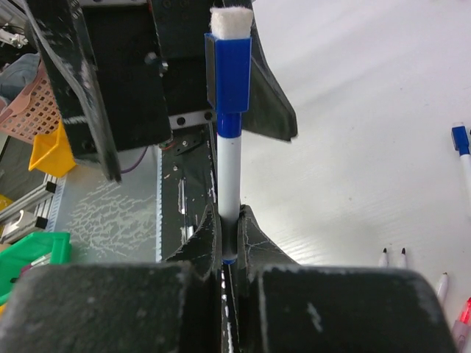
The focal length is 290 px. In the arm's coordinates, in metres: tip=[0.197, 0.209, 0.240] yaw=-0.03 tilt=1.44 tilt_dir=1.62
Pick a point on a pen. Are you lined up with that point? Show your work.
Pen: at (460, 330)
Going straight down, the gripper lands at: (334, 281)
Gap right in the image ≈ 0.101 m
Gap up in the image ≈ -0.051 m
Image right, in the arm's axes = (cos(yaw), sin(yaw)) = (cos(-0.03), sin(-0.03)) = (1.000, -0.030)
Image up, in the arm's axes = (-sin(yaw), cos(yaw)) = (0.030, 1.000)
Move = gap right * image right + gap up * image up = 0.101 * (1.000, -0.030) + (-0.051) * (0.030, 1.000) = (0.099, -0.054) m
Target = tip + move = (0.197, 0.209) + (0.099, -0.054) = (0.296, 0.155) m
Distance to move = sqrt(0.099^2 + (-0.054)^2) = 0.113 m
Lined up (within 0.02 m)? 0.113 >= 0.02, so no
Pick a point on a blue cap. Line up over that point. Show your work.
Blue cap: at (458, 132)
Going straight down, the gripper lands at: (334, 281)
Gap right in the image ≈ 0.163 m
Gap up in the image ≈ 0.140 m
Image right, in the arm's axes = (cos(yaw), sin(yaw)) = (cos(-0.03), sin(-0.03)) = (1.000, -0.030)
Image up, in the arm's axes = (-sin(yaw), cos(yaw)) = (0.030, 1.000)
Move = gap right * image right + gap up * image up = 0.163 * (1.000, -0.030) + 0.140 * (0.030, 1.000) = (0.167, 0.135) m
Target = tip + move = (0.197, 0.209) + (0.167, 0.135) = (0.364, 0.344) m
Distance to move = sqrt(0.167^2 + 0.135^2) = 0.215 m
Lined up before the move (within 0.02 m)? 0.215 >= 0.02, so no
